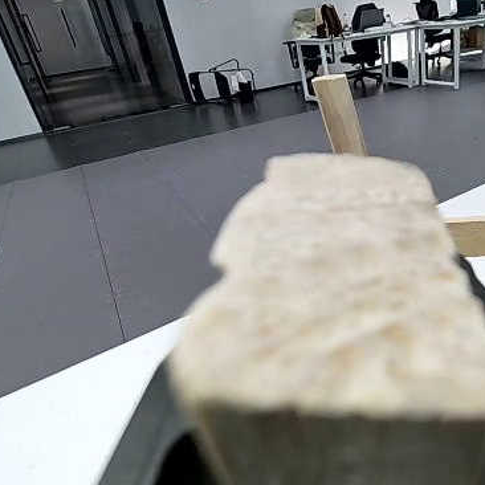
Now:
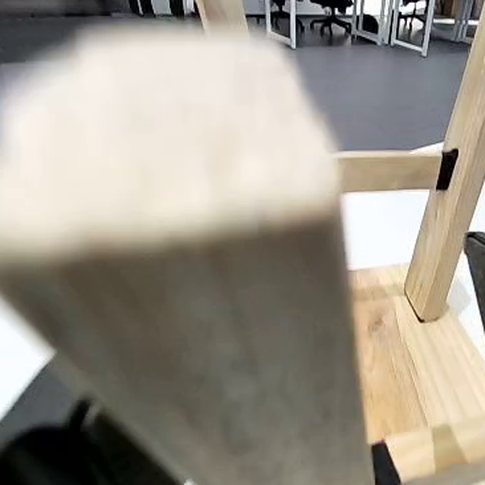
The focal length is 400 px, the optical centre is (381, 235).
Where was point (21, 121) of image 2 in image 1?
moved
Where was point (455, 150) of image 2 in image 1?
moved
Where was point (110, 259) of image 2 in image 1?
moved
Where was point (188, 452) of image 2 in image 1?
out of view
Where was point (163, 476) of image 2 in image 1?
on the gripper
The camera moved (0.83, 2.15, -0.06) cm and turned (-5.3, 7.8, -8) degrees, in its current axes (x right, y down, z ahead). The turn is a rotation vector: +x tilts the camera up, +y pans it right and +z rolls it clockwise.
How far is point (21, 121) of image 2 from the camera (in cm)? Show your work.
Match in image 1: it moved, so can't triangulate
Depth ≈ 4.1 cm
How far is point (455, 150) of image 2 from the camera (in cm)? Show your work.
Match in image 1: it moved, so can't triangulate
Depth ≈ 23.6 cm
